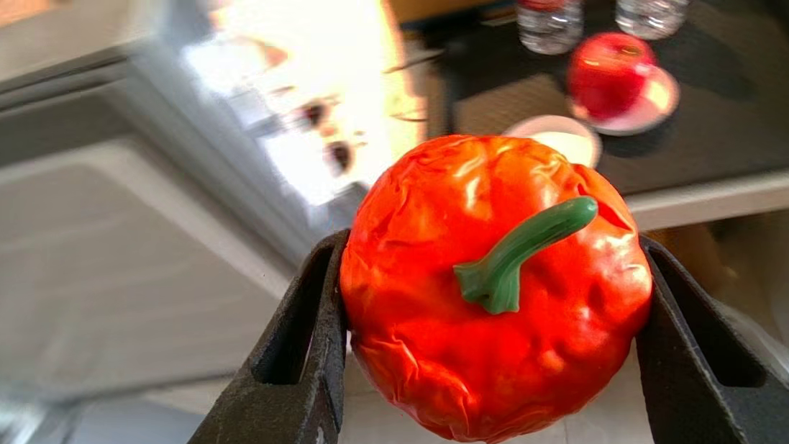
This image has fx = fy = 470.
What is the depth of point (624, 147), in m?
0.502
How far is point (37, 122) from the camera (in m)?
0.214
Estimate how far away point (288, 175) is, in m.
0.312
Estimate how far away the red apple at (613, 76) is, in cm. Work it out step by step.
Actual size ~ 7.6 cm
Edges: (580, 46), (637, 97)
Size in pixels = sqrt((637 - 580)**2 + (97 - 46)**2) = 76 px
Depth = focal length * actual size / size in pixels = 470 * 7.6 / 76 = 47.0 cm
